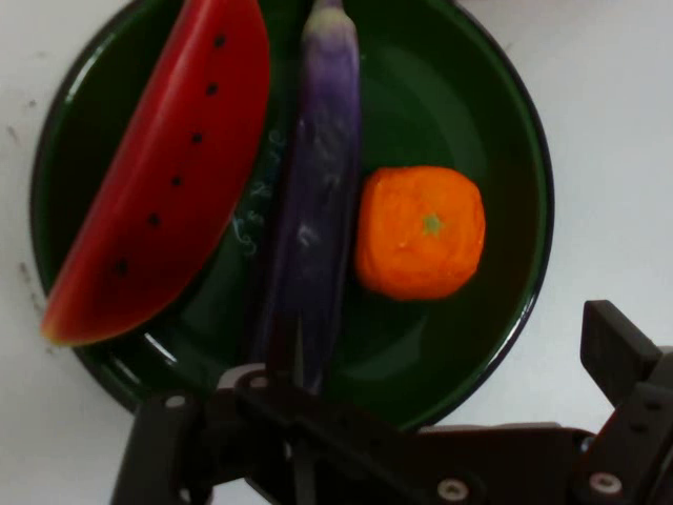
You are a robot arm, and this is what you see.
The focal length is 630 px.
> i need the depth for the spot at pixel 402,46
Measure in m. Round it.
0.29 m
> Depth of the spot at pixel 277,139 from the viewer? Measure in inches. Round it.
12 in
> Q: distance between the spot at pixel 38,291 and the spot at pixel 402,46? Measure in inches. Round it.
8 in
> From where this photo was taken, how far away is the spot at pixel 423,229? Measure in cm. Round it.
25 cm
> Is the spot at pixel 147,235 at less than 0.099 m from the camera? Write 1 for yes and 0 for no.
0
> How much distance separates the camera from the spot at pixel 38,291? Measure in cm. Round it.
29 cm
